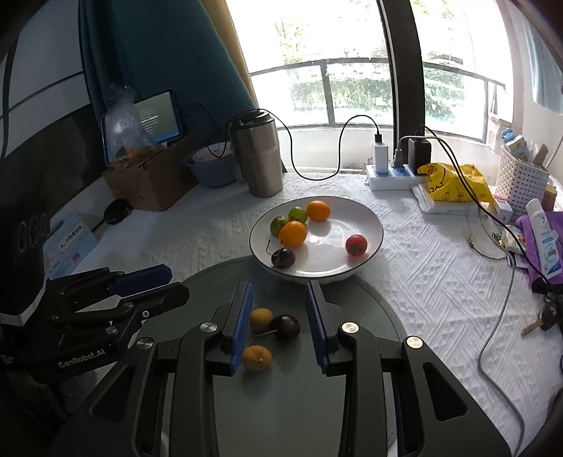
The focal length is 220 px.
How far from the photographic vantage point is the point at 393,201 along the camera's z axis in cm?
34.3

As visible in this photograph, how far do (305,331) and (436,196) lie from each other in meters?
0.288

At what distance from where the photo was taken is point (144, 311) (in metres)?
0.114

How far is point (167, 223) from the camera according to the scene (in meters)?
0.425

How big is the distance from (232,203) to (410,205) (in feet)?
1.131

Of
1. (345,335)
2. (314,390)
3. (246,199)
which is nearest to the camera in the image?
(345,335)

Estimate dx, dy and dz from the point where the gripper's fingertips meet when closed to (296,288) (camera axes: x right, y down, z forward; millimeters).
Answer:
(20, 32, 117)

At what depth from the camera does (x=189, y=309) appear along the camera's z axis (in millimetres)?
244

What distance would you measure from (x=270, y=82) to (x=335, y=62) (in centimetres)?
60.7

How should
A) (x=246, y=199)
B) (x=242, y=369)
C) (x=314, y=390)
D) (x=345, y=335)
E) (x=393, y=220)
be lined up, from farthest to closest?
1. (x=246, y=199)
2. (x=393, y=220)
3. (x=242, y=369)
4. (x=314, y=390)
5. (x=345, y=335)

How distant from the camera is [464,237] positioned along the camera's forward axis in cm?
23.6

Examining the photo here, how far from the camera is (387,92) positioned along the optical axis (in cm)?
138.1

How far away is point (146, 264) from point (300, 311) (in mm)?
281

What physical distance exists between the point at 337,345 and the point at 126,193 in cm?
62.3

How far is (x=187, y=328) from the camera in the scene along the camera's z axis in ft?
0.728

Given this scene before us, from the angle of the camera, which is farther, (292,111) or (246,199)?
(292,111)

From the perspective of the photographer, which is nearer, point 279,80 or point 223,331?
point 223,331

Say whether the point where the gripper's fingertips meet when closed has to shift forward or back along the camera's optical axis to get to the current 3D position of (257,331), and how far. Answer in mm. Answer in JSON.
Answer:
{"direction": "forward", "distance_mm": 78}

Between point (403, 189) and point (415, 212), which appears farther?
point (403, 189)

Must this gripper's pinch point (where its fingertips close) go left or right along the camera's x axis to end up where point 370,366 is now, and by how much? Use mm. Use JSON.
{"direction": "right", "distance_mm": 29}

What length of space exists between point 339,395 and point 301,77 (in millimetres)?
1990

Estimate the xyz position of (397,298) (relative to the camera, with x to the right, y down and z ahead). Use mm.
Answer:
(131, 76, 204)

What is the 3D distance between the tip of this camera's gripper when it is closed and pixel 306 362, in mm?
100

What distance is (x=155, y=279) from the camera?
16.3 cm

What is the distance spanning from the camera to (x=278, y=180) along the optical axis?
0.428 metres

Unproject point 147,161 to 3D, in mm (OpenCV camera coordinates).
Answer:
(-288, -150, 399)

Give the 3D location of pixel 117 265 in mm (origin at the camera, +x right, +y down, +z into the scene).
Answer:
(-319, 72, 340)
